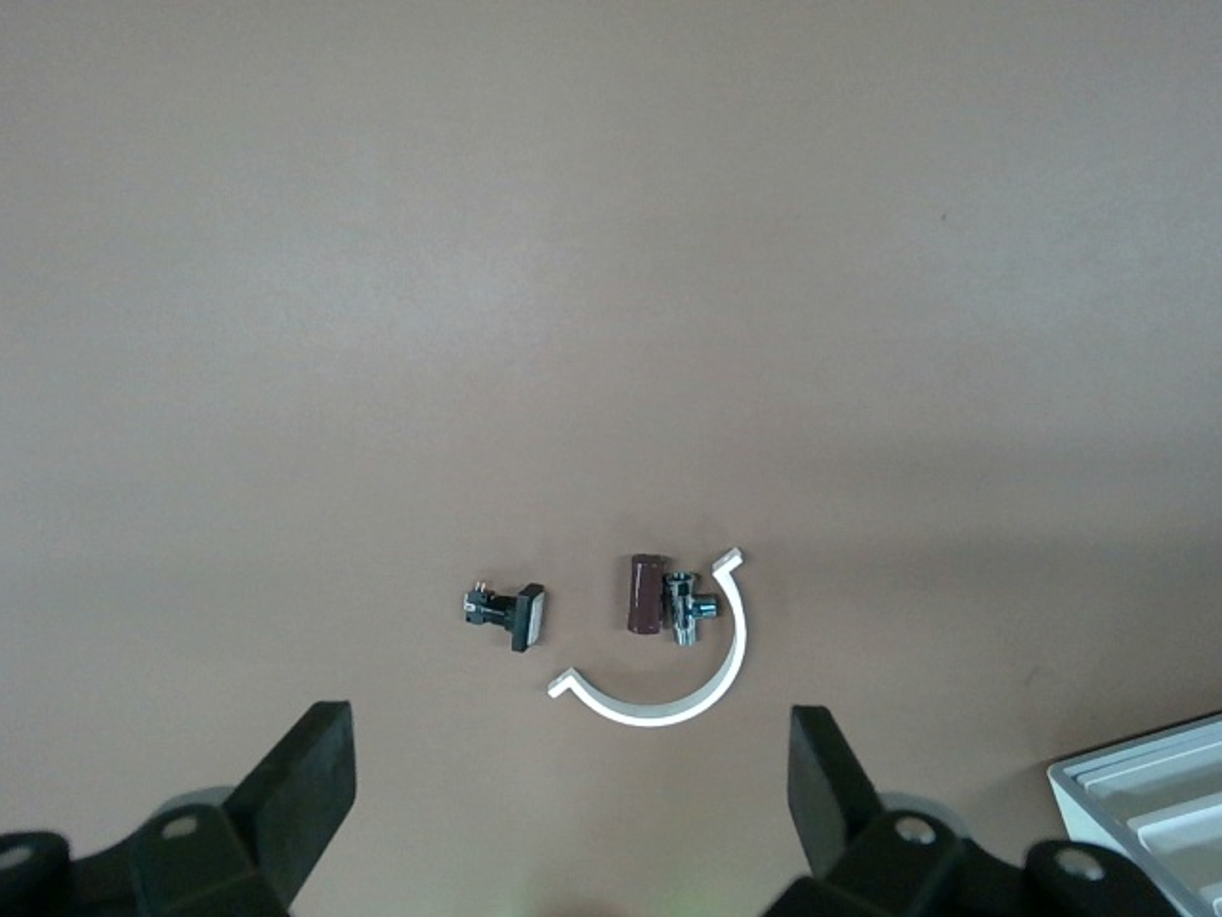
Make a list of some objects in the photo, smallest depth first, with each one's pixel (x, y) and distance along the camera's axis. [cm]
white plastic tray: [1156, 799], 58.3 cm
dark brown cylinder: [648, 570], 60.0 cm
white curved plastic part: [695, 703], 62.1 cm

